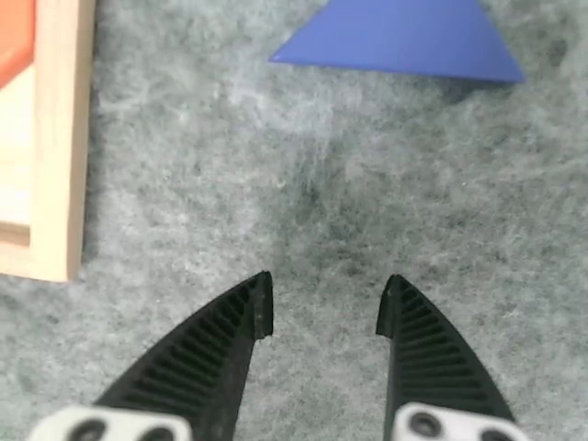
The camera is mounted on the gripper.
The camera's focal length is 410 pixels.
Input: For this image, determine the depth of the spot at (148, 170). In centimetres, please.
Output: 12.0
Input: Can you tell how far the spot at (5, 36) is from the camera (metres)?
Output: 0.102
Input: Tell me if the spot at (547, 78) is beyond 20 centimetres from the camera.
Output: no
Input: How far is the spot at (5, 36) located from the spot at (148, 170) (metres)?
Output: 0.047
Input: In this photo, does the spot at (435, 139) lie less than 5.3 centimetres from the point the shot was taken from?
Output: no
